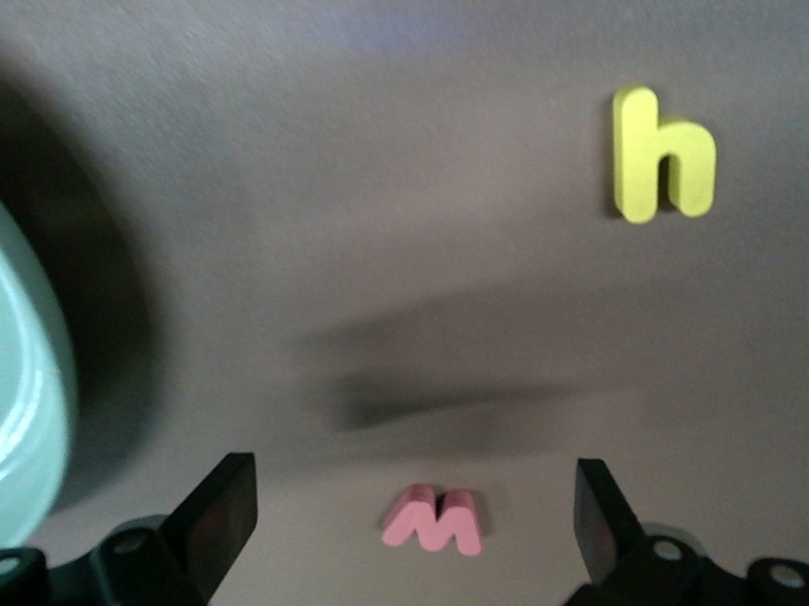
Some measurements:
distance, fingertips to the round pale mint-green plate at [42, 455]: 109 mm
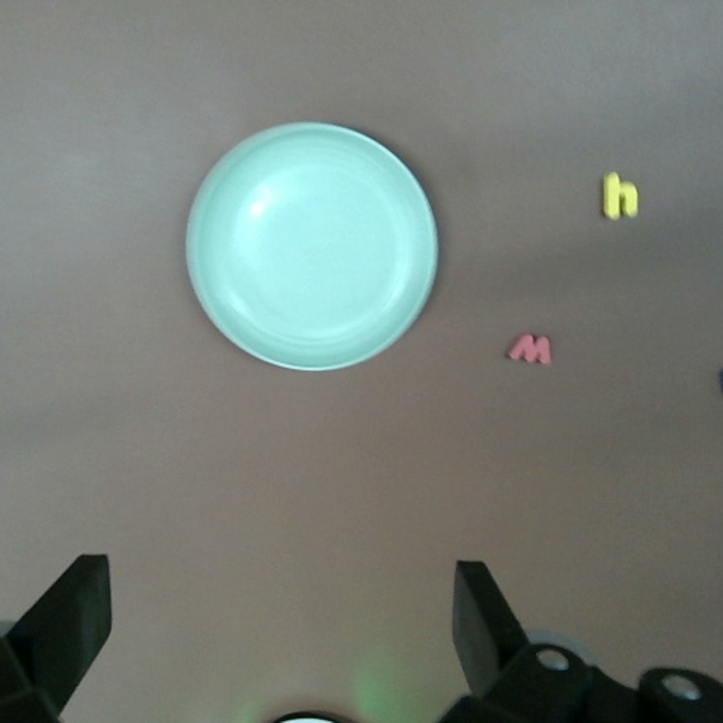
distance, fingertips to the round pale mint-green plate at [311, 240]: 366 mm
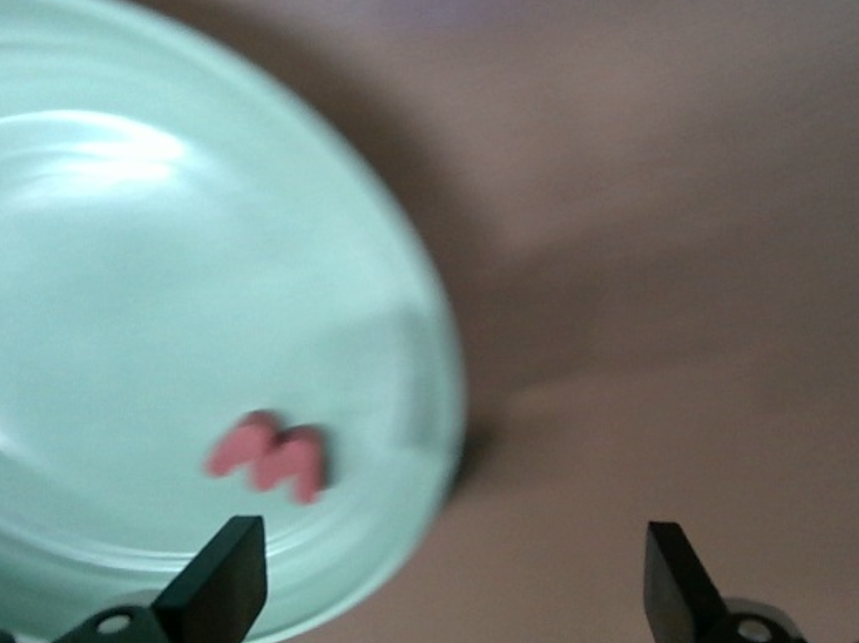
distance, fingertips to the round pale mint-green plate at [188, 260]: 106 mm
